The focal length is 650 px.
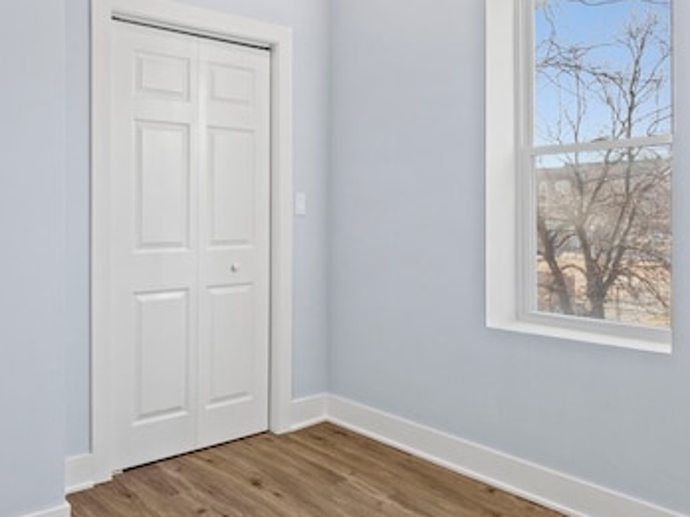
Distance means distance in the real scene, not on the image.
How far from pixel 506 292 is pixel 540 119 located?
0.82 metres

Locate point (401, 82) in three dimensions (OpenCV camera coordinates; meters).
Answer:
(0.28, -0.91, 3.36)

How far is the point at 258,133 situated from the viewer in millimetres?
3461

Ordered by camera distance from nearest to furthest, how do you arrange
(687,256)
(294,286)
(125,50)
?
(687,256), (125,50), (294,286)

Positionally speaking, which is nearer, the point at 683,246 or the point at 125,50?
the point at 683,246

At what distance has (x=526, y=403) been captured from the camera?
2.95 metres

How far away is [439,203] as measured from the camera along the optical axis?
3231 mm

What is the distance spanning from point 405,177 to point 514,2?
0.96m

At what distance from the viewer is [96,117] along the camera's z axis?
2775 millimetres

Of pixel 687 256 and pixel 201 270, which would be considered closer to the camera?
pixel 687 256

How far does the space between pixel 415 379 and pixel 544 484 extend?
2.51 ft

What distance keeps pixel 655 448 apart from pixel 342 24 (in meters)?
2.56

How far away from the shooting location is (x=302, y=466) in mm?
3160

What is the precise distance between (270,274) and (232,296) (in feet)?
0.85

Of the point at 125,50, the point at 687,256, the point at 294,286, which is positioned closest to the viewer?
the point at 687,256

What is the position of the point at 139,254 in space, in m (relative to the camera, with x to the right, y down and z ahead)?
(-0.99, -0.02, 3.03)

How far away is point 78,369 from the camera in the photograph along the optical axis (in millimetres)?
2791

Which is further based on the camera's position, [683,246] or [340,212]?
[340,212]

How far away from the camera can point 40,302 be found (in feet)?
7.31

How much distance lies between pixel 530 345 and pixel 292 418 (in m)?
1.41

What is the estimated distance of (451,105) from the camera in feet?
10.3

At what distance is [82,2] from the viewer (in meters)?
2.71

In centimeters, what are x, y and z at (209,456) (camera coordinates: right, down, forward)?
(-68, 98, 323)
